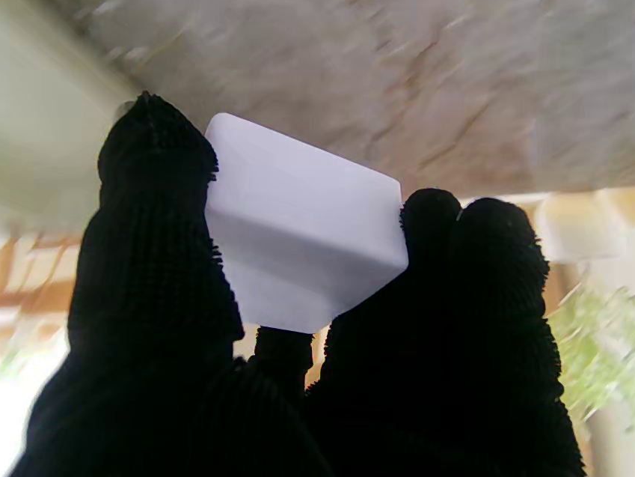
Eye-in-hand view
Along the camera's viewing axis, the spot at pixel column 416, row 159 is 354 millimeters out.
In this image, the depth of the spot at pixel column 408, row 70 is roughly 250 millimeters.
The spot at pixel column 362, row 82 lies at roughly 263 millimeters from the camera.
